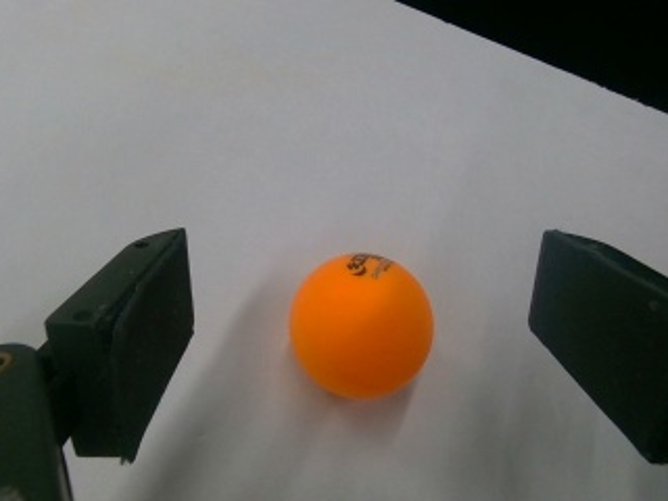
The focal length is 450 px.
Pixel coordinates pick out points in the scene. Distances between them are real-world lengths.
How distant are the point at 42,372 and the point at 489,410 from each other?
12.7 centimetres

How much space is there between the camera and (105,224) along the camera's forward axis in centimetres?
15.0

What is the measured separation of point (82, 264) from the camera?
0.141 metres

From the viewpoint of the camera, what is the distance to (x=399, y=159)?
0.197 meters

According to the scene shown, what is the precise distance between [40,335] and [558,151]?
0.227 metres

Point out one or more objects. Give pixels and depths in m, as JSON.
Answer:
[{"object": "smooth orange ball", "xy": [364, 322], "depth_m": 0.113}]

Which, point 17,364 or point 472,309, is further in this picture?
point 472,309

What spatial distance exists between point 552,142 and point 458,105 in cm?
4.9

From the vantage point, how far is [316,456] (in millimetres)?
126

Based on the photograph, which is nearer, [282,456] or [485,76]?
[282,456]

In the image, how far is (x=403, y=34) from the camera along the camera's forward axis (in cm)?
25.0

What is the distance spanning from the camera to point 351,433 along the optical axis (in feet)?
0.430

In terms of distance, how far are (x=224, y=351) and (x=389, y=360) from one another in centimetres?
5.2

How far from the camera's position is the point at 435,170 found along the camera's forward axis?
0.198m

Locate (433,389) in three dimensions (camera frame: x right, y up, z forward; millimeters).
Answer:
(31, -44, 144)

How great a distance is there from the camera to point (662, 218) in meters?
0.212

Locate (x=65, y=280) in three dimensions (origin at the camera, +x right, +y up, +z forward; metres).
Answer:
(-0.083, -0.009, 0.137)

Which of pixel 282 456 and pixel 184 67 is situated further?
pixel 184 67
